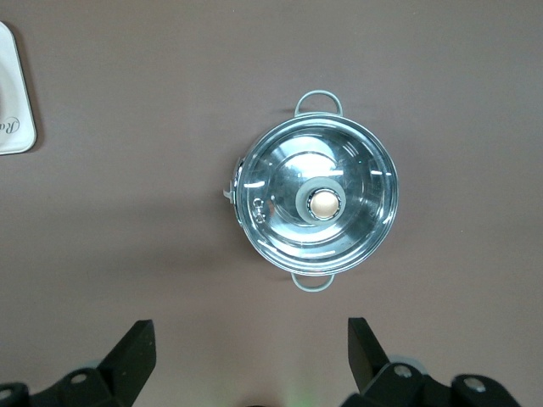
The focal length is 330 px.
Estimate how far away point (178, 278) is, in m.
0.628
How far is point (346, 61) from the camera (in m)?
0.574
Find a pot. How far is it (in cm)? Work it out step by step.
Location: (311, 192)
Opposite edges: (258, 252), (375, 137)
Size in the image = √((375 − 258)² + (252 − 137)²) = 164 px
True size ≈ 23.8 cm
Depth = focal length × true size ÷ size in the image = 330 × 23.8 ÷ 164 = 47.9 cm
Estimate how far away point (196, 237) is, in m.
0.617
